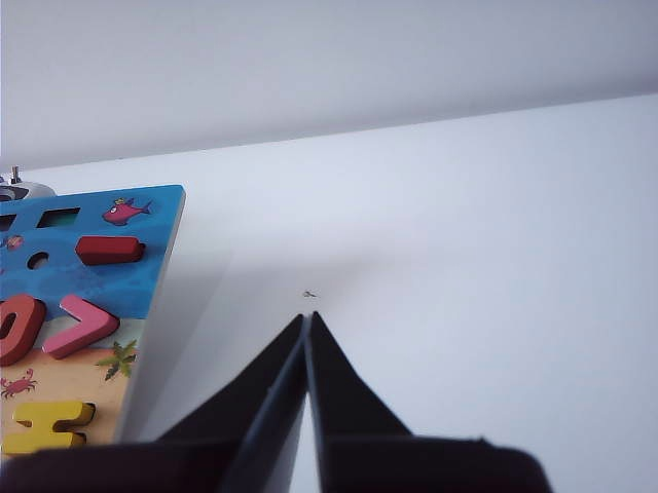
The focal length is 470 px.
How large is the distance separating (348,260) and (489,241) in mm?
99

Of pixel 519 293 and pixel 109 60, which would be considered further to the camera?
pixel 109 60

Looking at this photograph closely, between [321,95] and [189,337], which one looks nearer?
[189,337]

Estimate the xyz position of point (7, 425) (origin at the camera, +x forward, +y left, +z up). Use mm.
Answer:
(218, 153, -85)

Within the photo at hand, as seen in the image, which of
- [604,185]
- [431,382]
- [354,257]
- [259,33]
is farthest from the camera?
[259,33]

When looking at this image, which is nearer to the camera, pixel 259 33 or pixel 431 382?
pixel 431 382

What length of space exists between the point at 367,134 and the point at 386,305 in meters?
0.296

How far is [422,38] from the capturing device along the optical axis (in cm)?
49.8

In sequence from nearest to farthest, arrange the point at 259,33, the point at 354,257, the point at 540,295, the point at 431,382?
1. the point at 431,382
2. the point at 540,295
3. the point at 354,257
4. the point at 259,33

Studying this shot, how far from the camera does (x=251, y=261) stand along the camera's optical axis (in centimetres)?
34.2

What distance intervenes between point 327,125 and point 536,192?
0.911ft

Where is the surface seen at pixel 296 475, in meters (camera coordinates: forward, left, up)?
(0.198, 0.016, -0.097)

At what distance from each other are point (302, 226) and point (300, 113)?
0.761 feet

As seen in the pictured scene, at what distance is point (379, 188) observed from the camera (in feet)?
1.356

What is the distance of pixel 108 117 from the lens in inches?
22.59

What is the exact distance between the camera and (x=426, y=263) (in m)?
0.312

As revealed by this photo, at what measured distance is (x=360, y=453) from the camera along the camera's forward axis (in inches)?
1.75

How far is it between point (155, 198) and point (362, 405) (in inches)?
10.07

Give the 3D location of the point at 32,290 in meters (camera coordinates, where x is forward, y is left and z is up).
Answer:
(0.263, 0.169, -0.025)

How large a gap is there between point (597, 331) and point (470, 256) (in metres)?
0.090

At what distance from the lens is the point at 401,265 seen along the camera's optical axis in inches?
12.35

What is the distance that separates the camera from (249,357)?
25.9 cm

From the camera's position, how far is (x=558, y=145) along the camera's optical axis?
432 millimetres
